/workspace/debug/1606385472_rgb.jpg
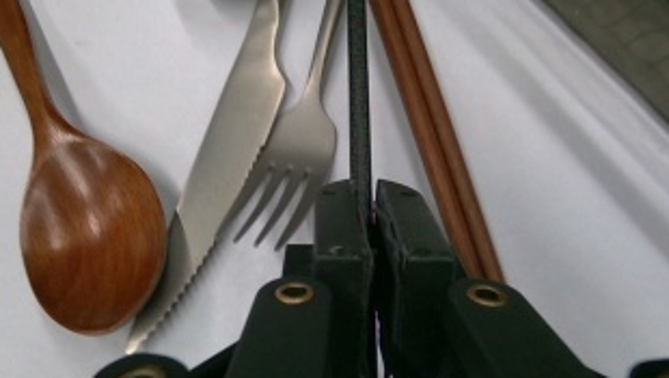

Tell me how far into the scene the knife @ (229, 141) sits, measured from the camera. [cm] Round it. 15
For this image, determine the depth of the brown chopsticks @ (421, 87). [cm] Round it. 16
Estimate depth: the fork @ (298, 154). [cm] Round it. 15
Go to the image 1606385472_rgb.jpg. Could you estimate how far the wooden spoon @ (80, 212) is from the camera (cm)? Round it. 13
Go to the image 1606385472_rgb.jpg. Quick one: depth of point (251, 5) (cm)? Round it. 18
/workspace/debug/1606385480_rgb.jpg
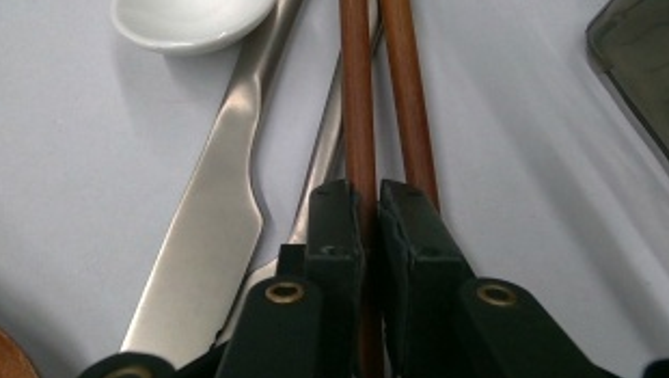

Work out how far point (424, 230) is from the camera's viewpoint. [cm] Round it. 8
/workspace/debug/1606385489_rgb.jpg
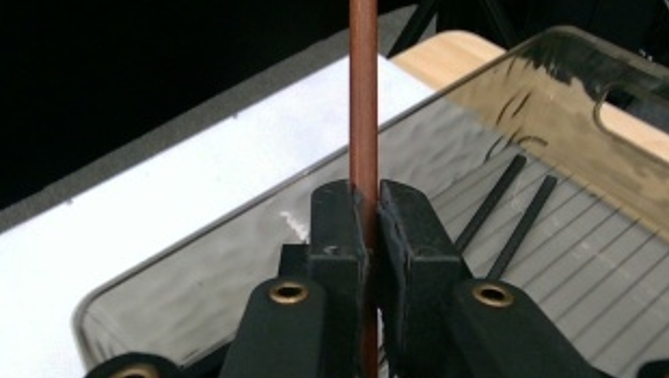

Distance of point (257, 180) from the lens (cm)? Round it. 30
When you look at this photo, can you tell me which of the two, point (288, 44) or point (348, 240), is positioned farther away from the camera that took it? point (288, 44)
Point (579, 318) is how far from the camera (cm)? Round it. 22
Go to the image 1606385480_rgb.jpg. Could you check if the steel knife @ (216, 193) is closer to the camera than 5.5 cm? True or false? False
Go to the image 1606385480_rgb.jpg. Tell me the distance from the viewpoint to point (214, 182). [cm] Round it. 11
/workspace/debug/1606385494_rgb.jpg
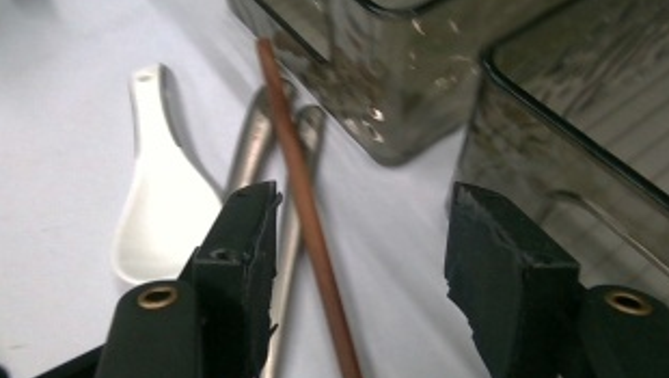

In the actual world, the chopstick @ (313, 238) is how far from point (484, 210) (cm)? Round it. 9
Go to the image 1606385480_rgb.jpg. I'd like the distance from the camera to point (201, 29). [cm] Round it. 11
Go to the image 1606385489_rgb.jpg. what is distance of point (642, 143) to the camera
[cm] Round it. 27
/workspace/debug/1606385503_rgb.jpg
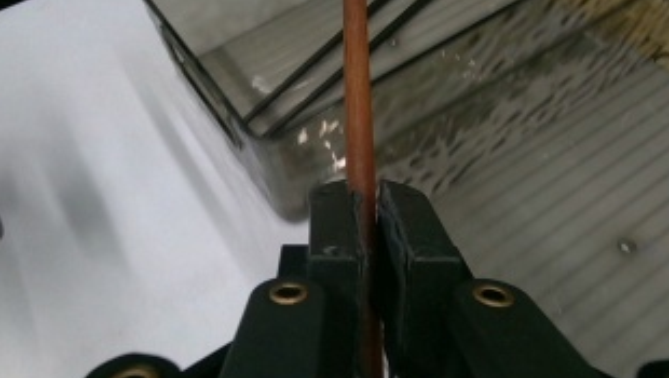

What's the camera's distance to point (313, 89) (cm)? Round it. 30
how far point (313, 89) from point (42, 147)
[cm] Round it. 18
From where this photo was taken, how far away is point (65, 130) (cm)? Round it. 30
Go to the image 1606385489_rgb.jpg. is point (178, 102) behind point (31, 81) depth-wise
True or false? True
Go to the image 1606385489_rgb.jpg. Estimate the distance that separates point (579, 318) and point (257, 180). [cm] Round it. 19
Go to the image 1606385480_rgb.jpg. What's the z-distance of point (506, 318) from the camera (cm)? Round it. 6
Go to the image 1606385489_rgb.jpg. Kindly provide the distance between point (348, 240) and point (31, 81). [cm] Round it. 122
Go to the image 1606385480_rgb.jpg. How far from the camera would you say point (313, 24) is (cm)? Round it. 13
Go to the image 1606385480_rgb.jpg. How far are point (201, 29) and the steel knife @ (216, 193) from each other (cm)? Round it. 4
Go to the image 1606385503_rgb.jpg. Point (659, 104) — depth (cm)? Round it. 27
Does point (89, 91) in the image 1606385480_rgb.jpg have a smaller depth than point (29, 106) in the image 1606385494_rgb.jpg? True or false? True
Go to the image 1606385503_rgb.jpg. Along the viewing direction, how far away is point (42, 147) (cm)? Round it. 29
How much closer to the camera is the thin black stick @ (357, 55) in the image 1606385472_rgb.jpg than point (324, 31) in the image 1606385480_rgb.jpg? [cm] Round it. 2
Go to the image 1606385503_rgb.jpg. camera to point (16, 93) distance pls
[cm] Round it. 32
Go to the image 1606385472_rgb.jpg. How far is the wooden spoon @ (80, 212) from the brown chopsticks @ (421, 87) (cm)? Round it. 11
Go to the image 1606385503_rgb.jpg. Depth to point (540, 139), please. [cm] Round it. 27
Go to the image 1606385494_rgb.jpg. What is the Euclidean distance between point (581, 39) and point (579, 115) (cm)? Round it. 6
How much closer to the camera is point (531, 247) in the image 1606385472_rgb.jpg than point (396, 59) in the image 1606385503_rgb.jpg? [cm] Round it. 17
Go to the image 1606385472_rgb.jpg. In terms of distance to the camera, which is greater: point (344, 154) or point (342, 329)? point (344, 154)
